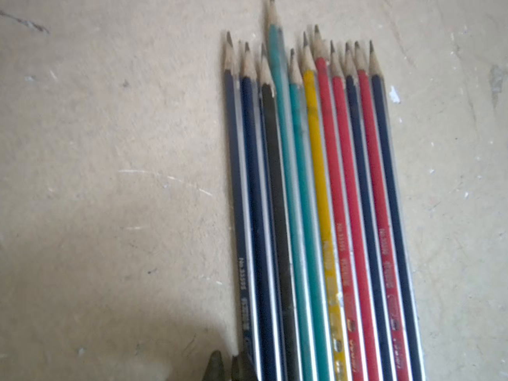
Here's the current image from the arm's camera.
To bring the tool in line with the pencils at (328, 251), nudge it right.
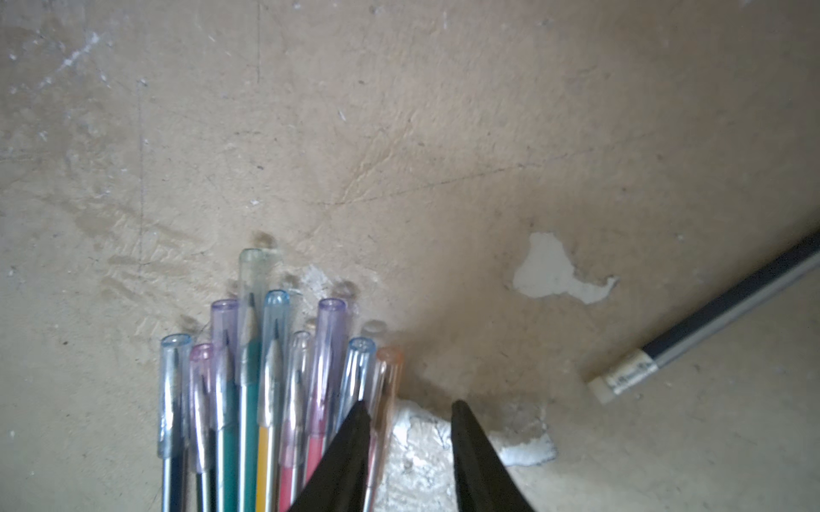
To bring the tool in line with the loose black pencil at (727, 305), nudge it right.
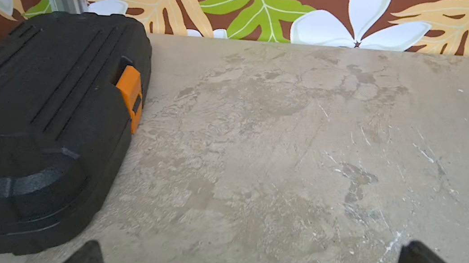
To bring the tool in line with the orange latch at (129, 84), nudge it left.
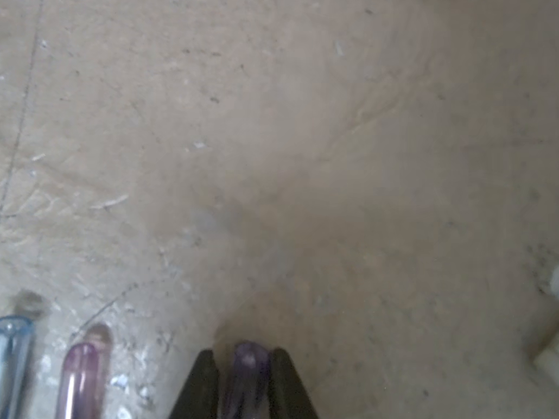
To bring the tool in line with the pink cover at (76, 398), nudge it left.
